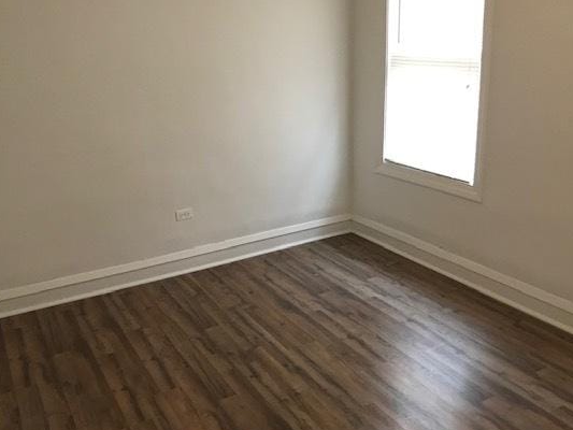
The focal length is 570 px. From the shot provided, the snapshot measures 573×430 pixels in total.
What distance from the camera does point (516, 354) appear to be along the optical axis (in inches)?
117

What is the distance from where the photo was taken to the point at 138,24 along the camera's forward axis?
350 cm

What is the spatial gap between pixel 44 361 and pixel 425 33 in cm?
309

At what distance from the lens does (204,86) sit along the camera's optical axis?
151 inches

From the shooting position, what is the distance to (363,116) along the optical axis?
444 cm

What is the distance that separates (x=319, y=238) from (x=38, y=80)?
2369 mm

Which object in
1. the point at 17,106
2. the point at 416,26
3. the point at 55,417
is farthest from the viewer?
the point at 416,26

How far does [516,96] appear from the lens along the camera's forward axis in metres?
3.22

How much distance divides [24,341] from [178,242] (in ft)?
3.90

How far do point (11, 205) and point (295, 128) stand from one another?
203 centimetres

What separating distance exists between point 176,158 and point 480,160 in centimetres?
197

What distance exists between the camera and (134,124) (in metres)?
3.65

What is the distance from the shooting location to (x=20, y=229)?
3.45 metres

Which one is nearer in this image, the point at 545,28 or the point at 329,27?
the point at 545,28

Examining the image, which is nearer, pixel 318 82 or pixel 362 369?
pixel 362 369

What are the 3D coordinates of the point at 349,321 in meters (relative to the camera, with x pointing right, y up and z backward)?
(0.37, -0.63, -3.35)

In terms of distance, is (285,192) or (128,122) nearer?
(128,122)

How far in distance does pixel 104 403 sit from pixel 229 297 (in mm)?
1174

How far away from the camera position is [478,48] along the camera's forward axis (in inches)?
134

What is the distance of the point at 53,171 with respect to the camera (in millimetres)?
3464

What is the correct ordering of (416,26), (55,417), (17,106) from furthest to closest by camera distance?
(416,26), (17,106), (55,417)

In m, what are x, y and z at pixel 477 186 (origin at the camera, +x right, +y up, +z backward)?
(1.19, 0.18, -3.55)

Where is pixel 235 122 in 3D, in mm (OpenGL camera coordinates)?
(-358, 660, -4018)
